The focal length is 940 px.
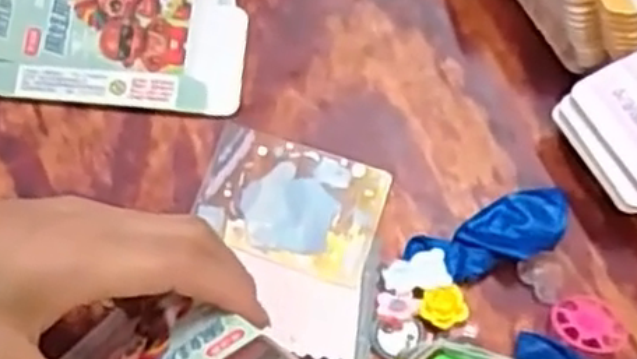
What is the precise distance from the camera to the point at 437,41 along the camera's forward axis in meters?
0.51

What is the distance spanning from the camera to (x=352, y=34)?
50.7cm

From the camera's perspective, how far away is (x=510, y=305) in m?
0.46

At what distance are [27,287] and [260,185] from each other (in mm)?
155

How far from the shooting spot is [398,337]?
439 millimetres

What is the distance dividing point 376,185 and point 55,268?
0.19m

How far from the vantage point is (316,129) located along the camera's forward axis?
481 millimetres

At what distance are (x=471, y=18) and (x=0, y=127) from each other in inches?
10.21

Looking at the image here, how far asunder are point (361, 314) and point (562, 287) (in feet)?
0.32

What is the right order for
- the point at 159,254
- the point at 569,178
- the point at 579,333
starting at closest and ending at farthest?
the point at 159,254, the point at 579,333, the point at 569,178

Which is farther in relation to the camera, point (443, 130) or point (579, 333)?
point (443, 130)

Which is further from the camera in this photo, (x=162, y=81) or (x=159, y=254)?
(x=162, y=81)

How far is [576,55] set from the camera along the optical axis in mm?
484

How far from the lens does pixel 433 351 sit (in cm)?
43.6

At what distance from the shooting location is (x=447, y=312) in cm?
44.3

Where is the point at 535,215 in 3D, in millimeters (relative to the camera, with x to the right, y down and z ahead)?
(105, 17, 468)

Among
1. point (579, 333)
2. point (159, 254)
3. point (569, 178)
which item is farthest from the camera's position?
point (569, 178)

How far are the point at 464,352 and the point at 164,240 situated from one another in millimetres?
158

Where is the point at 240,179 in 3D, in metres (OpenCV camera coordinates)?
(-0.039, 0.000, 0.469)

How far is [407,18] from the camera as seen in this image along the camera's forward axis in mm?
515

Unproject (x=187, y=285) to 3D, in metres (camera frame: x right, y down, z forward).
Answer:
(-0.049, 0.040, 0.352)

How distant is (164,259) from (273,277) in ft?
0.35
